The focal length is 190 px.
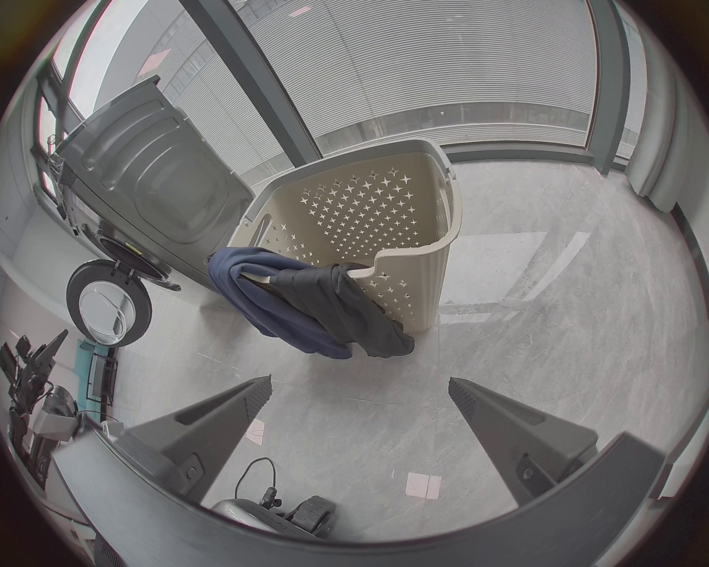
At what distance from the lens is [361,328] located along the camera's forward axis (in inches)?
10.54

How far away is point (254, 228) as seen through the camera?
0.373 m

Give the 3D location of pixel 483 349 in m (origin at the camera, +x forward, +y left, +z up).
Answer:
(0.390, -0.307, -0.161)

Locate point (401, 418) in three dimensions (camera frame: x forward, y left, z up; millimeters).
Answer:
(384, -109, -319)

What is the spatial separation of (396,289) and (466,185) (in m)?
0.687

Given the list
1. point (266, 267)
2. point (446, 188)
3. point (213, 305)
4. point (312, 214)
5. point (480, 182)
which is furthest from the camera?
point (213, 305)

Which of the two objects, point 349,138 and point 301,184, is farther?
point 349,138

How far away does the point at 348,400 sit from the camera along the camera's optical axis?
1.463 feet

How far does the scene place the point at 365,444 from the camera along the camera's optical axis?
0.378 meters

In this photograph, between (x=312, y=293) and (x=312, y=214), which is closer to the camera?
(x=312, y=293)

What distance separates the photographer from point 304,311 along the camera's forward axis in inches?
12.71

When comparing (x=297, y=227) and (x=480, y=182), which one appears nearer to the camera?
(x=297, y=227)

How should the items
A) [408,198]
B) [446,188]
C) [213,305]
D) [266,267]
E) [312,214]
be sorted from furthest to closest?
[213,305] > [312,214] > [408,198] > [266,267] > [446,188]

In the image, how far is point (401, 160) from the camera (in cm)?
31.2

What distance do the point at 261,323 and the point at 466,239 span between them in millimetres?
602

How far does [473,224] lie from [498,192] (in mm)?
220

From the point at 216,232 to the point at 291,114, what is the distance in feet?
2.007

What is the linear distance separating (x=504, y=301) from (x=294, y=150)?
953 millimetres

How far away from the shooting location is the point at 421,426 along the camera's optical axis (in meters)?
0.361

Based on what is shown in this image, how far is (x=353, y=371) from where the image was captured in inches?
18.91

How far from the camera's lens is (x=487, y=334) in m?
0.402

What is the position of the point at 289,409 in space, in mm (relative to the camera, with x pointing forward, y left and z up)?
(482, 192, -374)

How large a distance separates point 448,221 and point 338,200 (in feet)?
0.918
